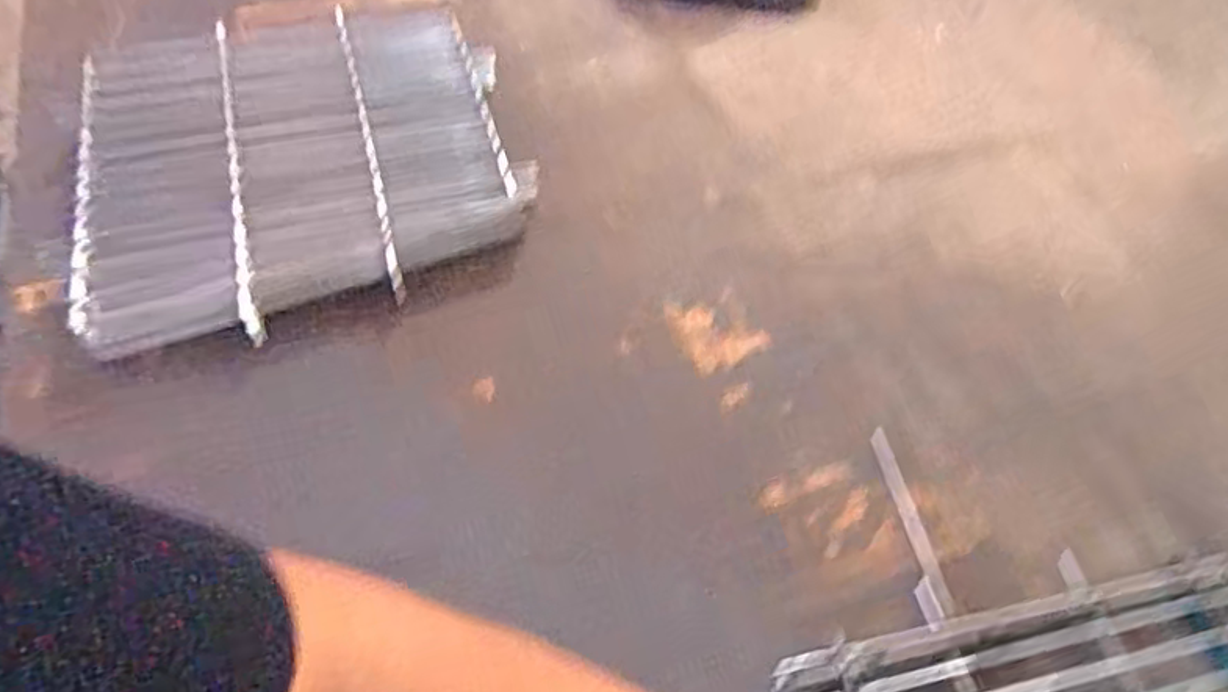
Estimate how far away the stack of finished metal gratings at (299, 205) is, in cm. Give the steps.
Edge pixels: (75, 184), (536, 184)
Actual size ≈ 43.5 cm
Size in the image = 536 - 75 = 461 px
Focal length ≈ 880 px
Depth = focal length * actual size / size in the image = 880 * 43.5 / 461 = 83.0 cm
